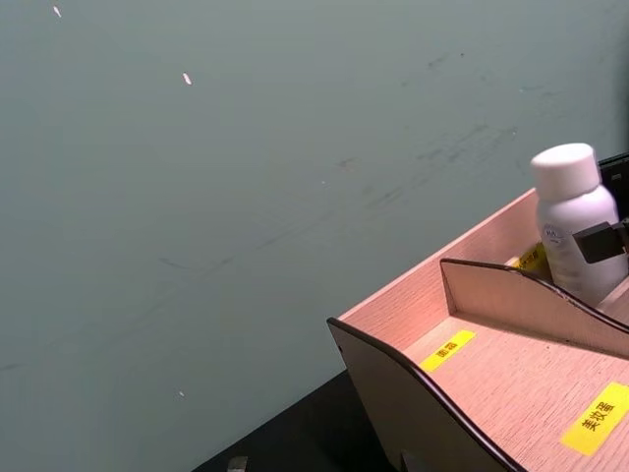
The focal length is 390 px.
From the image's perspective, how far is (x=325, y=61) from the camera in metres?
0.402

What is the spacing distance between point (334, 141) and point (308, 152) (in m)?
0.033

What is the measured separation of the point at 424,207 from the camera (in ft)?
1.522

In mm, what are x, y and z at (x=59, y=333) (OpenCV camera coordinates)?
(-240, 97, 358)

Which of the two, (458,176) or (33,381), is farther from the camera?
(458,176)

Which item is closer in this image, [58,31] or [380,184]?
[58,31]

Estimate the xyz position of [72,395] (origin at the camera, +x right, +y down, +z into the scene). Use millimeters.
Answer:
(-235, 160, 369)

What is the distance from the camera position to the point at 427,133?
1.480 ft

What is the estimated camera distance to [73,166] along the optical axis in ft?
1.124

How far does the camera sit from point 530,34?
0.478 meters

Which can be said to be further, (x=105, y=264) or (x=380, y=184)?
(x=380, y=184)

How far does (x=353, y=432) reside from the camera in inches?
14.39

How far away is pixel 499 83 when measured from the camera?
1.553 feet

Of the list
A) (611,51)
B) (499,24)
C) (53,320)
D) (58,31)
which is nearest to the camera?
(58,31)

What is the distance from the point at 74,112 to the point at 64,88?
0.021 meters

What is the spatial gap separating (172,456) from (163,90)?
0.376 meters

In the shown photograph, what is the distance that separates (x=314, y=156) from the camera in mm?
412

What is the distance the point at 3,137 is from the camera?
0.323 m

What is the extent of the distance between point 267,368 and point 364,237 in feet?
0.597

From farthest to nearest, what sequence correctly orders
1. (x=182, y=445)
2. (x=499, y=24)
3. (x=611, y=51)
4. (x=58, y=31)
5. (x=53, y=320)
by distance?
(x=611, y=51)
(x=499, y=24)
(x=182, y=445)
(x=53, y=320)
(x=58, y=31)

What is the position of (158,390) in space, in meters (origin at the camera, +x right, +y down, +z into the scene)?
(-0.162, 0.165, 0.395)

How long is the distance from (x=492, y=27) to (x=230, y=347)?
18.87 inches

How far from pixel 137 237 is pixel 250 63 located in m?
0.201
